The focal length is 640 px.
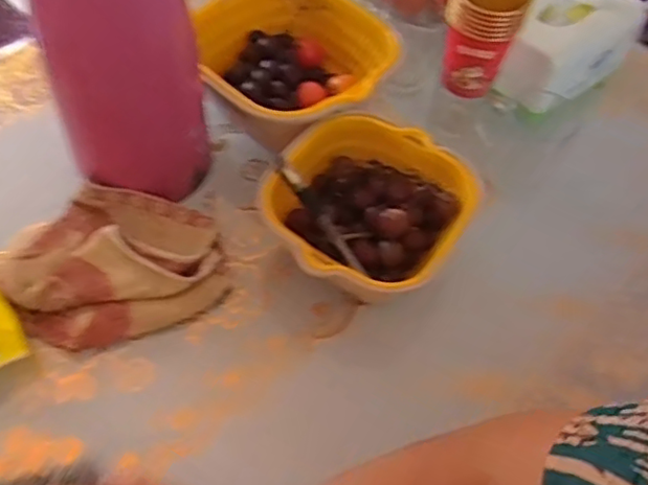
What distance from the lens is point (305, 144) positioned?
0.644m

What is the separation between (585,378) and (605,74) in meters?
0.352

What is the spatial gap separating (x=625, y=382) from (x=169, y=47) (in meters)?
0.491

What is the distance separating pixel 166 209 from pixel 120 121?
0.293 ft

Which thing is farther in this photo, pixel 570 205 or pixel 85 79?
pixel 570 205

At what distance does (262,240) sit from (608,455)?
1.243 feet

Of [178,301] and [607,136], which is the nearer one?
[178,301]

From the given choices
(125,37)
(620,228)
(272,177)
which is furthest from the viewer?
(620,228)

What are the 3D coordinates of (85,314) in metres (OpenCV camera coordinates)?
(-0.204, 0.061, 0.545)

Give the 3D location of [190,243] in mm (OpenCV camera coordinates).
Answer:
(-126, 1, 603)

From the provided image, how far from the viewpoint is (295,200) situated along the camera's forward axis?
57.3 centimetres

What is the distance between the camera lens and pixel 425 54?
2.497ft

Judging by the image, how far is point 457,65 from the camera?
653 mm

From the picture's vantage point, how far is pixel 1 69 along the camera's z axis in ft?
2.421

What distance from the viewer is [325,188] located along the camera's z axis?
2.054ft

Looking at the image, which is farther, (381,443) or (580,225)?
(580,225)

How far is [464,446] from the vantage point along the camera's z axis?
1.245 ft

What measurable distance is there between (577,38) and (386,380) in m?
0.422

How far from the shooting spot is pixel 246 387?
547 mm

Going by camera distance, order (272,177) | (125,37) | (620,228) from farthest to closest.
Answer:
(620,228)
(272,177)
(125,37)

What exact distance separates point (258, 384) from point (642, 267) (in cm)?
40.9

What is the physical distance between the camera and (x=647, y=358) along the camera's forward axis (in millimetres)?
583

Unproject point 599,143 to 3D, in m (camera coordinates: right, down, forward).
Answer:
(0.303, -0.109, 0.715)
